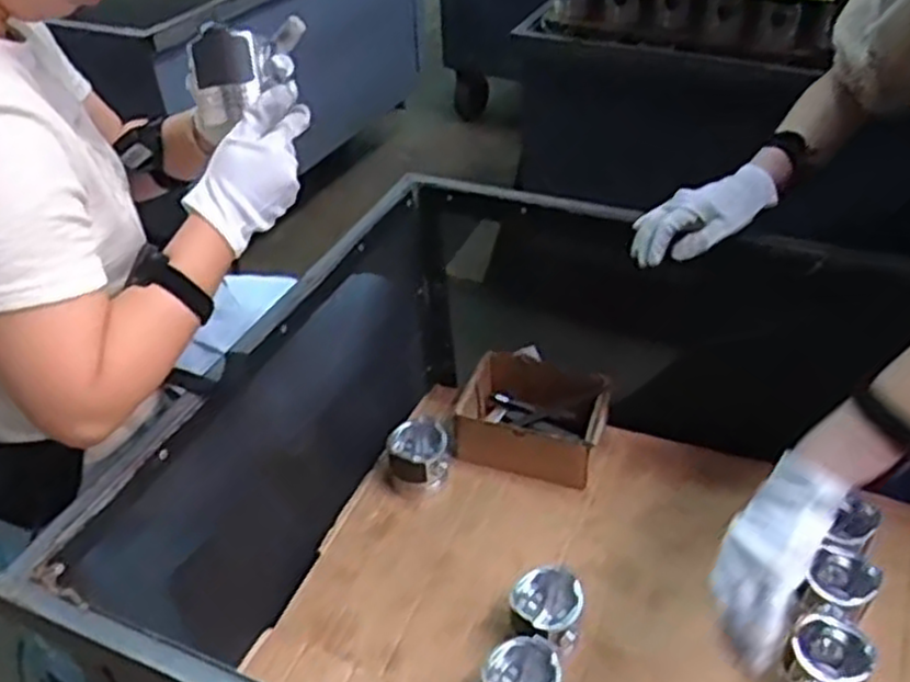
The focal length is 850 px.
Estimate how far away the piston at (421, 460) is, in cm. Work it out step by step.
Edges: (419, 416), (419, 495)
Real span ≈ 10.8 cm
Span in pixels = 495 − 416 = 79 px
Depth = focal length × real span / span in pixels = 850 × 10.8 / 79 = 116.2 cm
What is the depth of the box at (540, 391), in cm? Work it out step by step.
Edges: (457, 398), (601, 435)
Real span ≈ 20.9 cm
Span in pixels = √((601 − 457)² + (435 − 398)²) = 149 px
Depth = focal length × real span / span in pixels = 850 × 20.9 / 149 = 119.2 cm
